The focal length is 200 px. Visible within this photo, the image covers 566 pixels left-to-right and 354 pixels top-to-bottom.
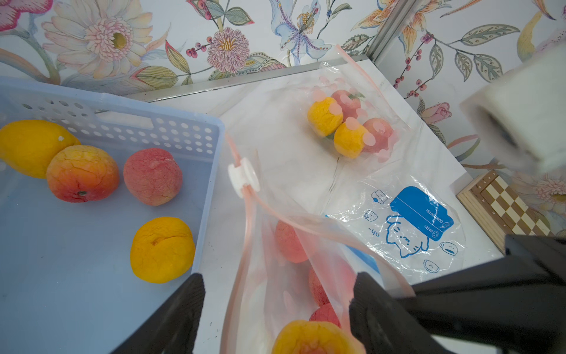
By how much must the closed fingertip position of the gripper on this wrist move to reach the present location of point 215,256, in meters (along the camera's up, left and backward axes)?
(-0.054, 0.086, -0.168)

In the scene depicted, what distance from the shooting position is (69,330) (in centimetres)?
20.0

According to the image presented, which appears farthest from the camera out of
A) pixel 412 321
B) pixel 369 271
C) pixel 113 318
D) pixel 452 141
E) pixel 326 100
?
pixel 452 141

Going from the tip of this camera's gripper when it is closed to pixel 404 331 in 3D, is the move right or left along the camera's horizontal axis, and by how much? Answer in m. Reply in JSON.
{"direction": "right", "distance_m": 0.039}

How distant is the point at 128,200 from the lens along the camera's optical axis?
26.5cm

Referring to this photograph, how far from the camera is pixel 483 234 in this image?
395mm

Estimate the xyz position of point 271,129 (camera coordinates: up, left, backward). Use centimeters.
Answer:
(7.7, 1.7, -37.7)

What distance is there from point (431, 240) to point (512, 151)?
0.304 meters

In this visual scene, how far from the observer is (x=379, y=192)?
376 millimetres

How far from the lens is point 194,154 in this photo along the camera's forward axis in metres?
0.306

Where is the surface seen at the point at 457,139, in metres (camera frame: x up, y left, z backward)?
(0.081, -0.471, -0.525)

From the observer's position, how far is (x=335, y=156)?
38.7 centimetres

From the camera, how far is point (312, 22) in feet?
1.503

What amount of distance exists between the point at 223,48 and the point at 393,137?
0.365m

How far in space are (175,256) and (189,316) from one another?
14.7cm

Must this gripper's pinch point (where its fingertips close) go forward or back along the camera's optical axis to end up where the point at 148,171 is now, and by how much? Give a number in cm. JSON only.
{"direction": "forward", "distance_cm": 13.7}

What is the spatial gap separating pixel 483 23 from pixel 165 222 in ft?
2.287

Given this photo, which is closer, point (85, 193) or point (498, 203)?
point (85, 193)

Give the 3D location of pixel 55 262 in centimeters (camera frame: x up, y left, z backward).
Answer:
(-9.4, 25.0, -22.0)

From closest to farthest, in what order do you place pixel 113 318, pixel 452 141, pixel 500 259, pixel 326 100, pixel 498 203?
pixel 500 259
pixel 113 318
pixel 326 100
pixel 498 203
pixel 452 141

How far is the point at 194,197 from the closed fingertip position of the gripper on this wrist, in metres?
0.229

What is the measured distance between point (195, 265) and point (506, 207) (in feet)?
1.903

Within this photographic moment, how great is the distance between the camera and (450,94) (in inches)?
20.07

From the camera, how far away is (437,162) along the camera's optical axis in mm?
455

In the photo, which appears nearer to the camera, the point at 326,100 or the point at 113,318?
the point at 113,318

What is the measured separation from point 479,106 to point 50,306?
1.210ft

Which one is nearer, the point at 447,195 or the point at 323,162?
the point at 323,162
